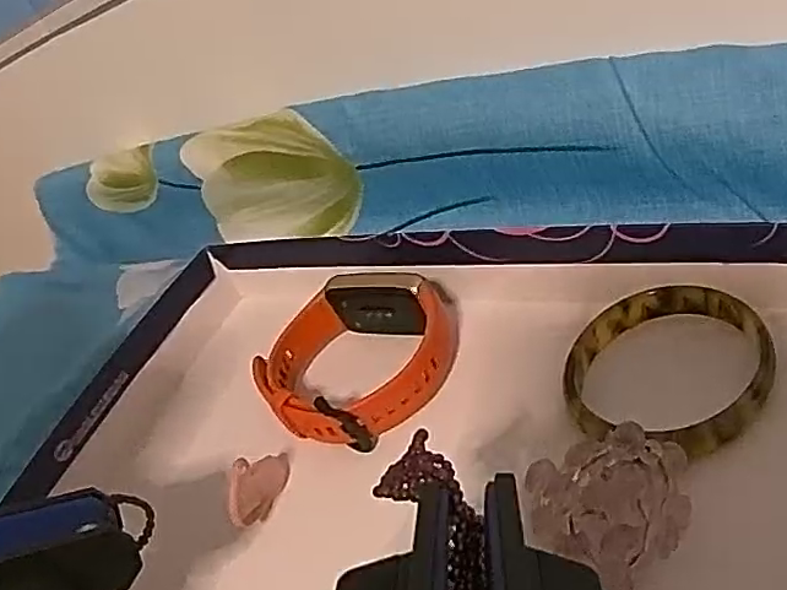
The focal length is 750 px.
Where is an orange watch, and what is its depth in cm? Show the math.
Location: (356, 303)
Edges: (291, 432), (434, 284)
Apparent size = √((434 - 291)² + (432 - 284)²) = 206 px
Real size ≈ 6.8 cm
Depth = focal length · real size / apparent size = 750 · 6.8 / 206 = 24.8 cm
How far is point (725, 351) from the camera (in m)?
0.211
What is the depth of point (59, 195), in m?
0.505
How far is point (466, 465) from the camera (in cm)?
21.7
